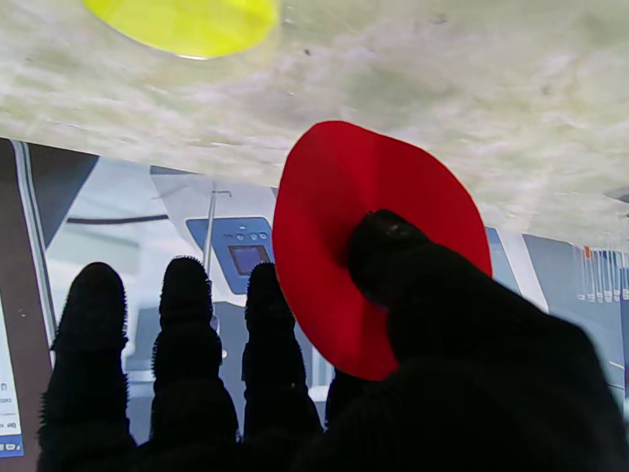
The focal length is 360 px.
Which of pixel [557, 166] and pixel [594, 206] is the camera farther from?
pixel [594, 206]
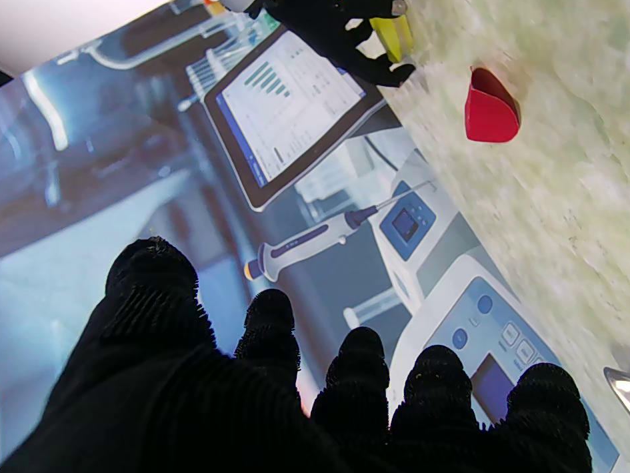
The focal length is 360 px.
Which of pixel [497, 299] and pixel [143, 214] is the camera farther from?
pixel [143, 214]
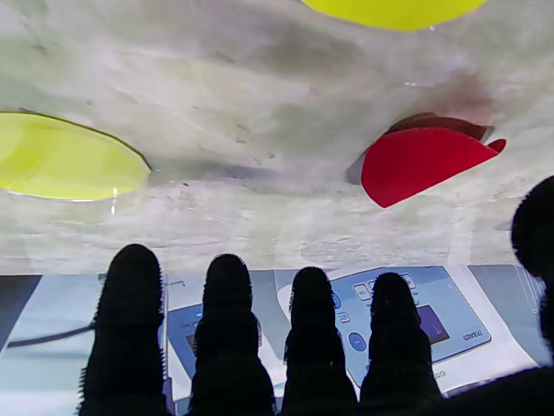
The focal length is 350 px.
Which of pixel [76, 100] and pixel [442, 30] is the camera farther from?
pixel [76, 100]
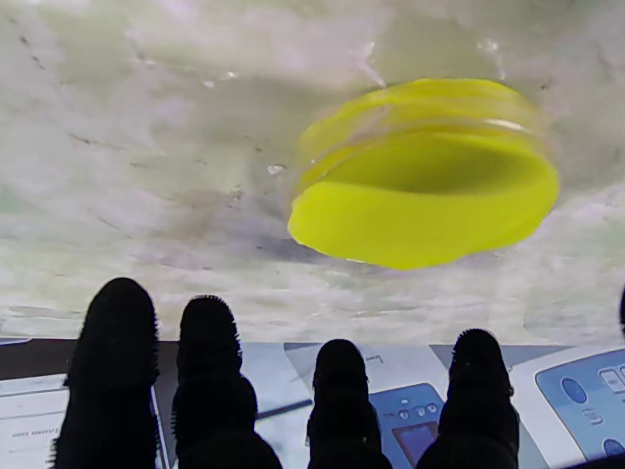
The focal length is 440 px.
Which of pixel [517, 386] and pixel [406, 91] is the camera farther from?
pixel [517, 386]
